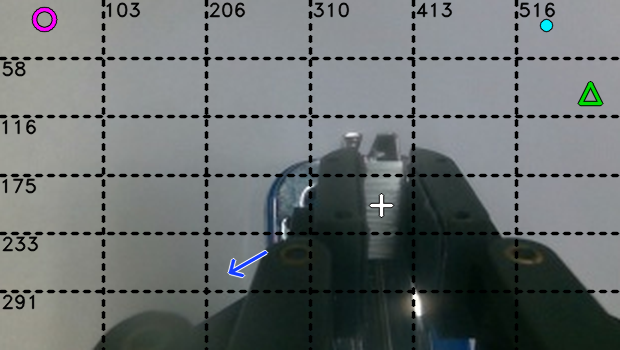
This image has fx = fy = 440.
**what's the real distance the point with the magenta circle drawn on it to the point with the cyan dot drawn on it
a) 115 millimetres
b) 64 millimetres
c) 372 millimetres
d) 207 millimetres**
d

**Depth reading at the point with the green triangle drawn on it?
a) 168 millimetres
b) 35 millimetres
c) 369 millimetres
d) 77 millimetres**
a

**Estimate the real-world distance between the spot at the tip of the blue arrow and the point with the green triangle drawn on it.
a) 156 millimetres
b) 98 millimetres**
a

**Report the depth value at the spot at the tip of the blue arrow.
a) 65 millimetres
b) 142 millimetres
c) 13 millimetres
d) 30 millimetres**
b

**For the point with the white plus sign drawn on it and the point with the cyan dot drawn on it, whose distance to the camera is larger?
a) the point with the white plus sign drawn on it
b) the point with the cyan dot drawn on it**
b

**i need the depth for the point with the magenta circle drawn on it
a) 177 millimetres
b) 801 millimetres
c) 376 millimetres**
a

